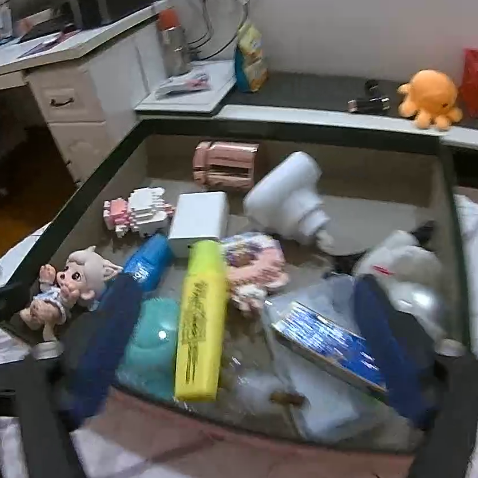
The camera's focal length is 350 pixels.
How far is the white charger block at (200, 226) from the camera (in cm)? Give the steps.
Physical size ≈ 4.3 cm
Edge pixels: (169, 226), (226, 226)
Size in pixels = 226 − 169 = 57 px
Depth = focal length × physical size ÷ size in pixels = 350 × 4.3 ÷ 57 = 26.4 cm
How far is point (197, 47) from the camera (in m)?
1.31
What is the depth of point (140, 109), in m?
1.14
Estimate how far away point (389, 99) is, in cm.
101.8
